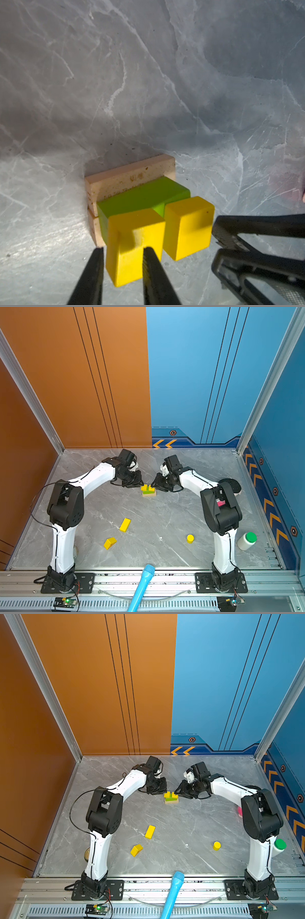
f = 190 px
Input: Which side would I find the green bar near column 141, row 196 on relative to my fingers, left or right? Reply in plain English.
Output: In the photo, the green bar near column 141, row 196 is found to the right of the gripper.
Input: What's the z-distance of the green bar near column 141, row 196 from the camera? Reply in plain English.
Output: The distance from the camera to the green bar near column 141, row 196 is 13.7cm.
